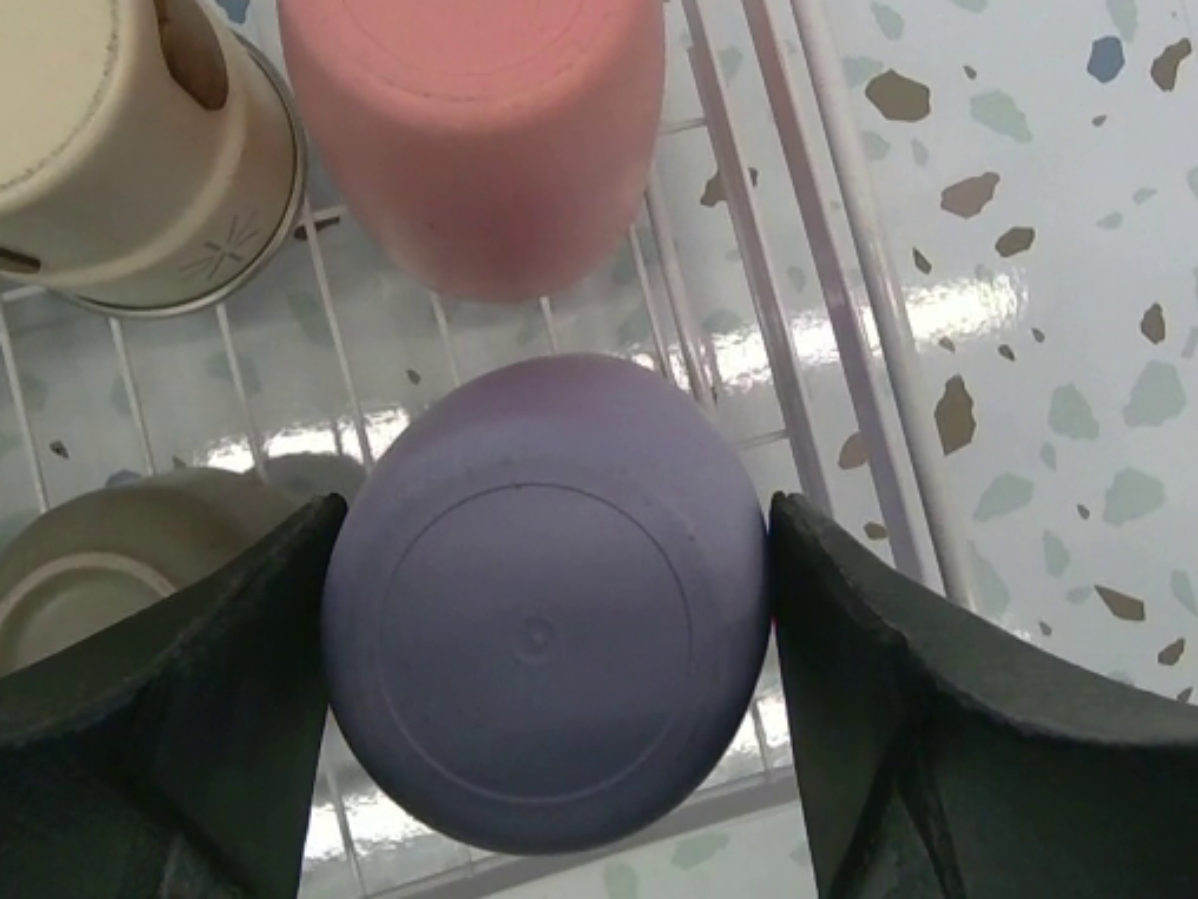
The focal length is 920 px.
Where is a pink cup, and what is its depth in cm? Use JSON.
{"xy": [475, 22], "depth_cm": 12.7}
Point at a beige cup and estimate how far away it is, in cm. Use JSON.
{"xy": [38, 48], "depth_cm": 14.4}
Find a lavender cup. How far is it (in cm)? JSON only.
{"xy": [545, 624], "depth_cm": 11.1}
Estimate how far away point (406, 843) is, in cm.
26.5
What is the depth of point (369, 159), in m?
0.142
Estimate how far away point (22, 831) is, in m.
0.061
